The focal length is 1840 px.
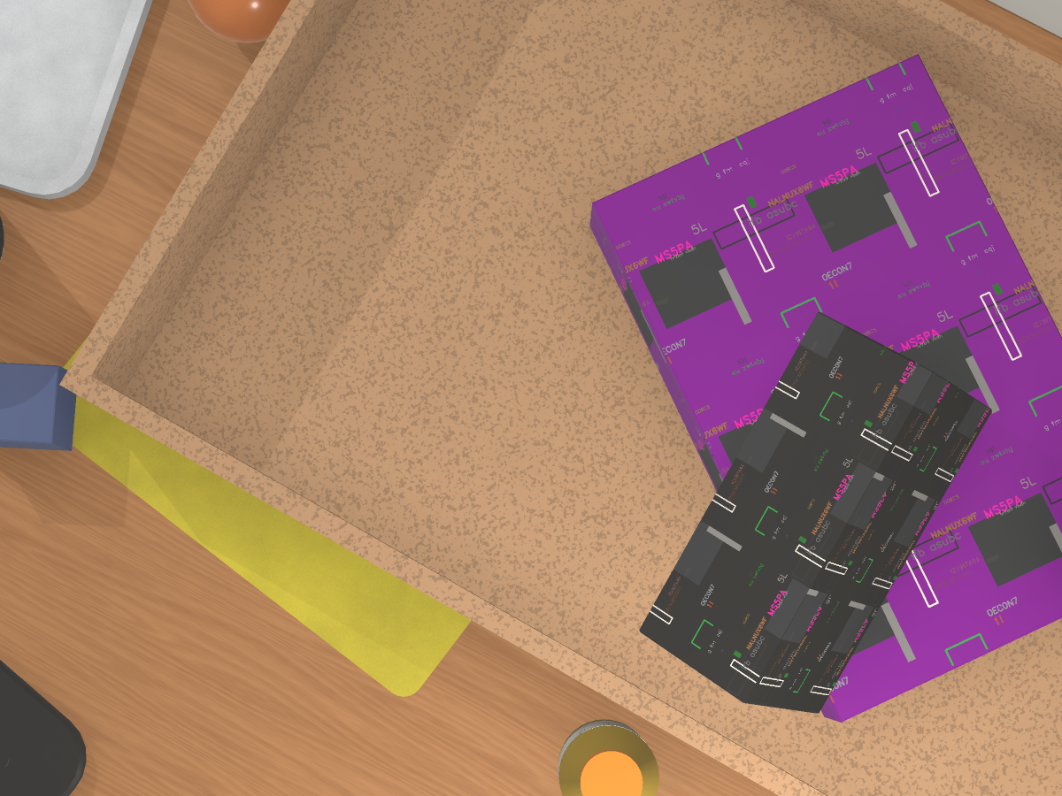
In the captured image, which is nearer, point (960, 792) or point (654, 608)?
point (654, 608)

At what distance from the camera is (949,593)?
93.8cm

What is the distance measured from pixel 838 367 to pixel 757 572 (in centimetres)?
10.4

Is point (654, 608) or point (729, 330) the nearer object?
point (654, 608)

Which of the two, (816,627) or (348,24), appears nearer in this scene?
(816,627)

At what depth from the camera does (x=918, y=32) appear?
3.230ft

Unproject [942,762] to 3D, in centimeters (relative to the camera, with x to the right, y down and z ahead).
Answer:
(22.0, 19.5, 98.5)

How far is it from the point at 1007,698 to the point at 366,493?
36.3 centimetres

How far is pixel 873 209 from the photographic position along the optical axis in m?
0.963

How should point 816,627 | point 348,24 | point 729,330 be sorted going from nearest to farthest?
1. point 816,627
2. point 729,330
3. point 348,24

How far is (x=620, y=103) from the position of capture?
1.031 metres

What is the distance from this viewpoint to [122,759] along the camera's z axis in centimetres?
99.2

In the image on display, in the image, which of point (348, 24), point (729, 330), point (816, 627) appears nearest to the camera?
point (816, 627)

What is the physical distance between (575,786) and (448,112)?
0.380m

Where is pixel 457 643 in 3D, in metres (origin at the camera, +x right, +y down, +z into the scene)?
(-0.040, 0.133, 0.998)

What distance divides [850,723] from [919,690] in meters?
0.041

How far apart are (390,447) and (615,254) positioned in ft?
0.538

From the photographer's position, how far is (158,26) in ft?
3.421

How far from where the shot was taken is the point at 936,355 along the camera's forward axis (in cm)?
95.3

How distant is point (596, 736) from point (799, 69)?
1.280 feet

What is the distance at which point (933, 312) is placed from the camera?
956 mm

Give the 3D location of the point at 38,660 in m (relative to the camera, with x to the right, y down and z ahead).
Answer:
(-0.267, 0.142, 0.999)

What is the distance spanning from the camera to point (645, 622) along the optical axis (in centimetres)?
89.1
